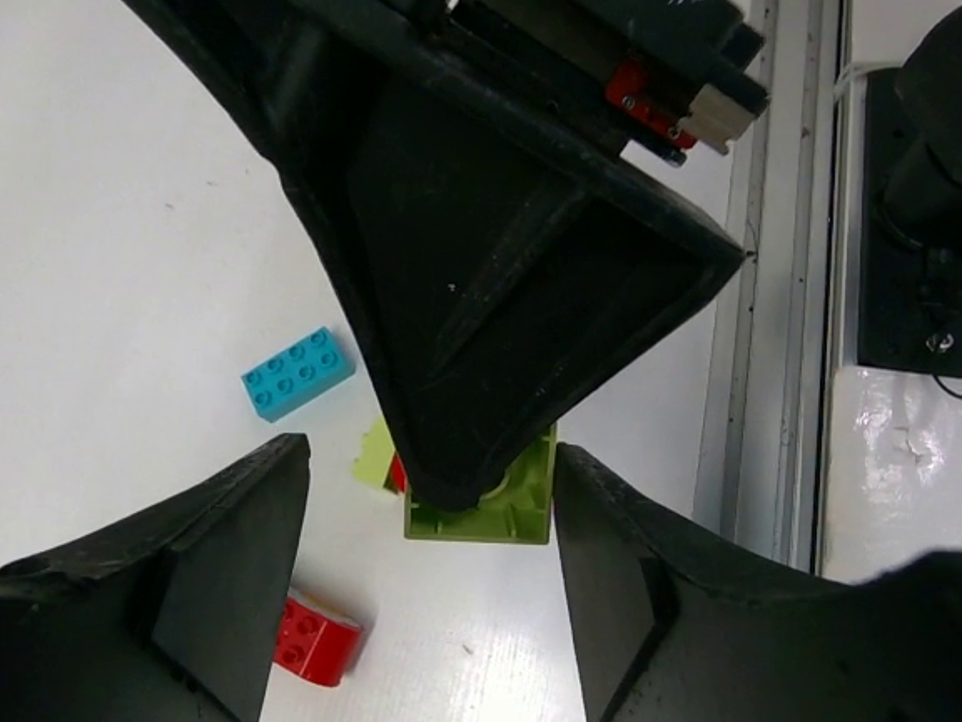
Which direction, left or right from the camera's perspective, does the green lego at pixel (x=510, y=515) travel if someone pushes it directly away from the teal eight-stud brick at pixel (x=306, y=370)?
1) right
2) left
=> 1
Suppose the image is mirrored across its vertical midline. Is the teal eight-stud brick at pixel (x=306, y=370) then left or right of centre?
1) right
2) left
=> 1
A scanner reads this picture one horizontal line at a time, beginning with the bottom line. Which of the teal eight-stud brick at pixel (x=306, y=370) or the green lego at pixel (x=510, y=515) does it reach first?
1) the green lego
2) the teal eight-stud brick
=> 1
